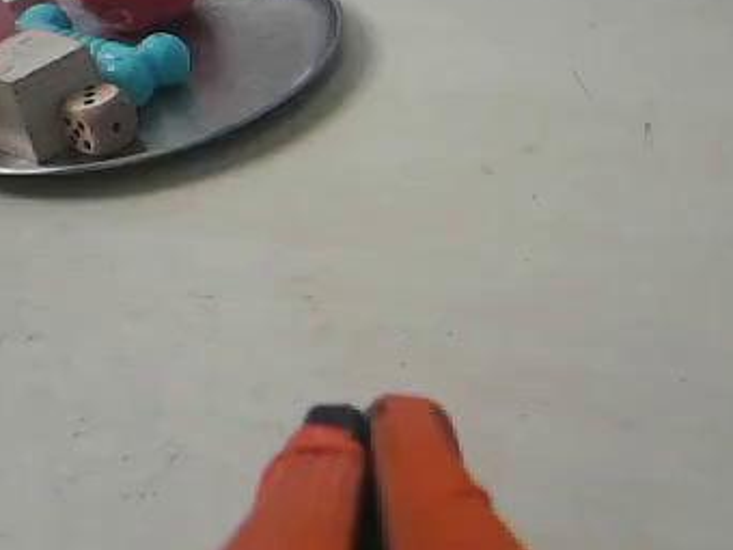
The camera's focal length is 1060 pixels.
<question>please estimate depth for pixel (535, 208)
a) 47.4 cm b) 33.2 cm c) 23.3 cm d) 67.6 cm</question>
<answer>a) 47.4 cm</answer>
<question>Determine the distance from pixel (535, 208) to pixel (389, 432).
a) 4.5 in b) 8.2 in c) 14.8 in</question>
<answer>c) 14.8 in</answer>
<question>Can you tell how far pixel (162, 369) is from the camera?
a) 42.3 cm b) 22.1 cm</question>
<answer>a) 42.3 cm</answer>
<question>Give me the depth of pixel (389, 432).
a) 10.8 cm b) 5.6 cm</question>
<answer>a) 10.8 cm</answer>
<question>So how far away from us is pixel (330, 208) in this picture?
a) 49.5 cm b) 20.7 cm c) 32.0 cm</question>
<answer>a) 49.5 cm</answer>
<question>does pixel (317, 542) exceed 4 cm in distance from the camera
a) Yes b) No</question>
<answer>a) Yes</answer>
